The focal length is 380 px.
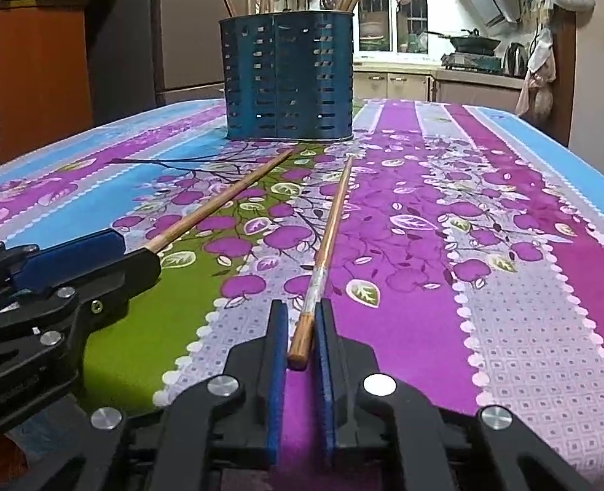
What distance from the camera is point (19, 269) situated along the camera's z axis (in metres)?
0.131

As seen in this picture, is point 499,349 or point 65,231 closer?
point 499,349

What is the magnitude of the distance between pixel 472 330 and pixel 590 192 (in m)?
0.232

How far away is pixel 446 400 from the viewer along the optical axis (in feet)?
0.324

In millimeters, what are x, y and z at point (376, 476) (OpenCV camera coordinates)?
(19, 59, 81)

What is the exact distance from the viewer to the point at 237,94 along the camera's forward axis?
383 mm

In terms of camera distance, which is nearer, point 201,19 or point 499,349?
point 499,349

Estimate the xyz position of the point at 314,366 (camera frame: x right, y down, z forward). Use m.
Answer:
(0.004, 0.037, 0.113)

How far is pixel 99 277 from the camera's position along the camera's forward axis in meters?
0.133

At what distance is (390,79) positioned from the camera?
289.2 cm

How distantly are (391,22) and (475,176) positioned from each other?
11.832ft

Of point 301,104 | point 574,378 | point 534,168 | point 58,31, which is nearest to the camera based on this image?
point 574,378

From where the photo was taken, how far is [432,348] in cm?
12.0

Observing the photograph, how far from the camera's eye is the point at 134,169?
12.75 inches

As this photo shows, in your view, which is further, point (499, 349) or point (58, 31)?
point (58, 31)

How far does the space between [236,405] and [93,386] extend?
0.068 m

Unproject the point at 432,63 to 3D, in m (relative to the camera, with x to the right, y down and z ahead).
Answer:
(1.178, -1.614, 2.953)

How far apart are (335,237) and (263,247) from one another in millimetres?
37

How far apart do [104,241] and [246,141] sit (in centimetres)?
26.7

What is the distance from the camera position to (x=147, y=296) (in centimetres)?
15.0

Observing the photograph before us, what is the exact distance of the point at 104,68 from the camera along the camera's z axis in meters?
1.016

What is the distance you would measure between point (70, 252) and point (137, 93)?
1056 millimetres

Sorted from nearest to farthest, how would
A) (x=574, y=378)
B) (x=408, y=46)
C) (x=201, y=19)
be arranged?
(x=574, y=378) → (x=201, y=19) → (x=408, y=46)
